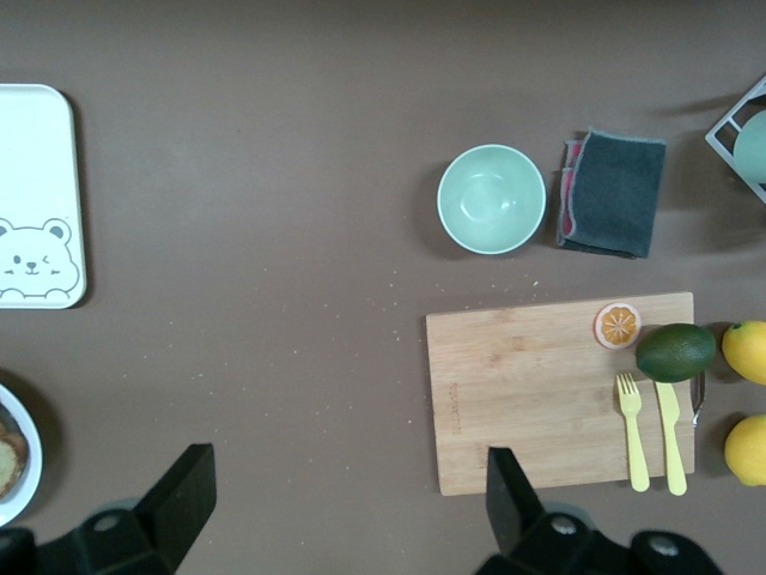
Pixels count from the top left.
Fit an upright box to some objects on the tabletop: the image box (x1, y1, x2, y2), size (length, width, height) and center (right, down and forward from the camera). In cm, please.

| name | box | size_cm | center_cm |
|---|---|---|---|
| folded dark cloth | [557, 131, 667, 258] | [14.0, 11.6, 4.0] | [26.8, -11.0, 54.2] |
| mint green bowl | [437, 144, 546, 254] | [11.9, 11.6, 4.8] | [12.3, -10.1, 54.2] |

